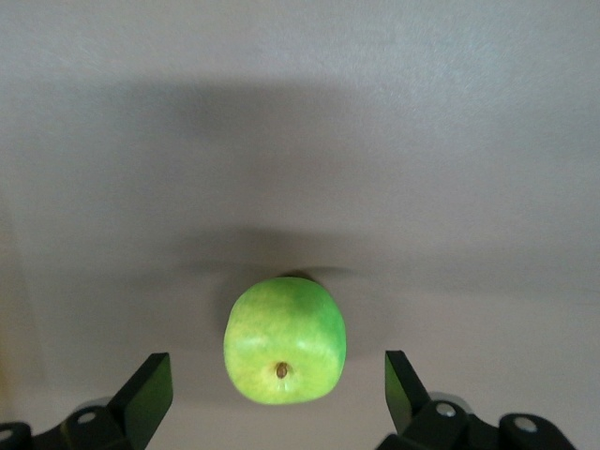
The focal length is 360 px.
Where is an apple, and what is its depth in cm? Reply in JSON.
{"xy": [284, 342], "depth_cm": 20.6}
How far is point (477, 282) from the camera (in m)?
0.254
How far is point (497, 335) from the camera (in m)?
0.268
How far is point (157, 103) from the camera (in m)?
0.228
